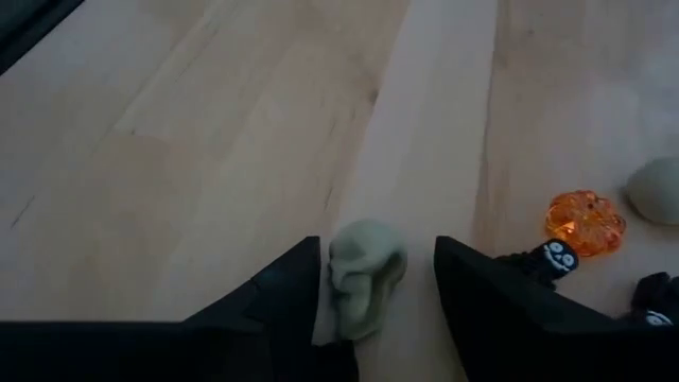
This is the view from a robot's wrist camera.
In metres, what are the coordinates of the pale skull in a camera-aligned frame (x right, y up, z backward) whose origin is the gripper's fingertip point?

[-0.004, -0.005, 0.012]

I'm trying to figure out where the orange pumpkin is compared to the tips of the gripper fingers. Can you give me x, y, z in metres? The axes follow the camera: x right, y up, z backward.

[0.067, 0.010, 0.001]

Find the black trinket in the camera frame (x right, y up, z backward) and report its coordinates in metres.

[0.060, -0.019, -0.097]

